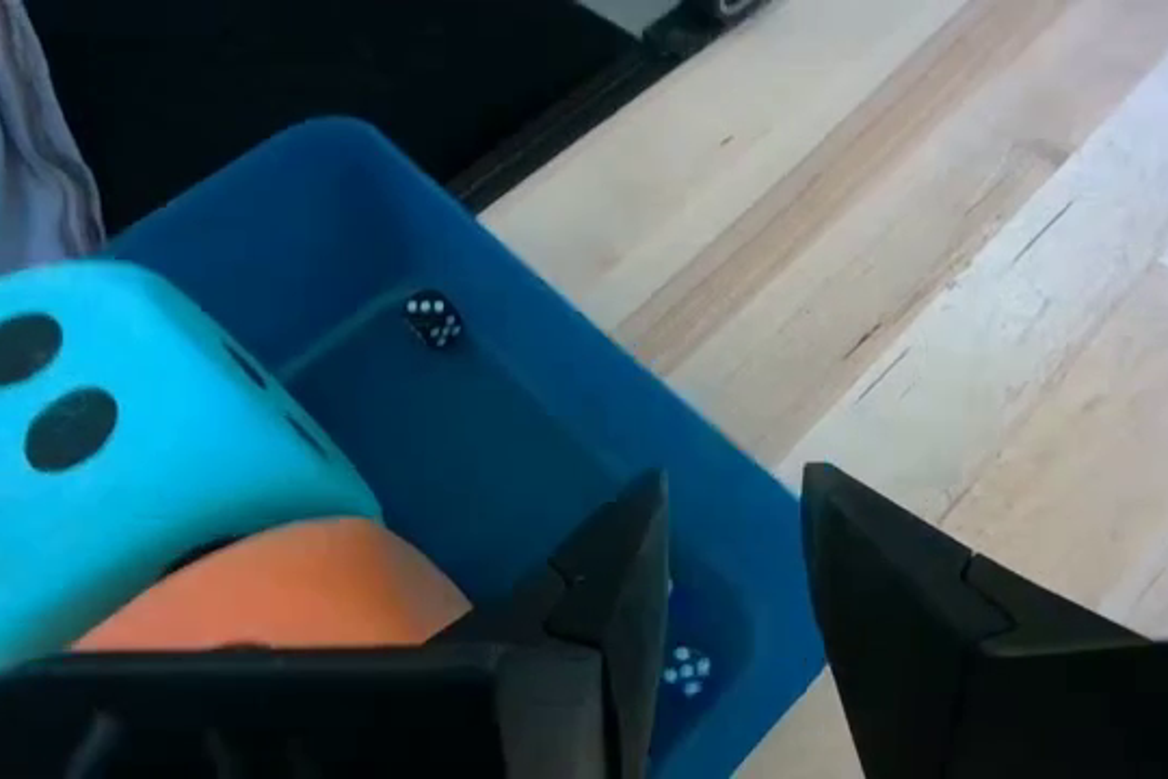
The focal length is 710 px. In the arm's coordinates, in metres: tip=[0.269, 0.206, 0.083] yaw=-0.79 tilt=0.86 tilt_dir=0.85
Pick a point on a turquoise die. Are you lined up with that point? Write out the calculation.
Turquoise die: at (124, 442)
Where the gripper would land if lowered vertically: (748, 617)
Gap right in the picture ≈ -0.115 m
Gap up in the picture ≈ 0.016 m
Picture right, in the arm's axes = (cos(yaw), sin(yaw)) = (cos(-0.79), sin(-0.79)) = (0.704, -0.710)
Picture up, in the arm's axes = (-sin(yaw), cos(yaw)) = (0.710, 0.704)
Move = gap right · picture right + gap up · picture up = -0.115 · (0.704, -0.710) + 0.016 · (0.710, 0.704) = (-0.070, 0.093) m
New position = tip + move = (0.269, 0.206) + (-0.070, 0.093) = (0.199, 0.299) m
Distance to move = √((-0.070)² + 0.093²) = 0.116 m
Lined up (within 0.02 m)? 0.116 ≥ 0.02, so no
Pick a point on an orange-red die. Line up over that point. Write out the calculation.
Orange-red die: at (286, 596)
Where the gripper would land if lowered vertically: (748, 617)
Gap right in the picture ≈ -0.077 m
Gap up in the picture ≈ -0.011 m (as if seen from straight overhead; perspective puts the point's pixel above the landing spot)
Picture right, in the arm's axes = (cos(yaw), sin(yaw)) = (cos(-0.79), sin(-0.79)) = (0.704, -0.710)
Picture up, in the arm's axes = (-sin(yaw), cos(yaw)) = (0.710, 0.704)
Move = gap right · picture right + gap up · picture up = -0.077 · (0.704, -0.710) + (-0.011) · (0.710, 0.704) = (-0.062, 0.047) m
New position = tip + move = (0.269, 0.206) + (-0.062, 0.047) = (0.207, 0.253) m
Distance to move = √((-0.062)² + 0.047²) = 0.078 m
Lined up before the move (within 0.02 m)? 0.078 ≥ 0.02, so no
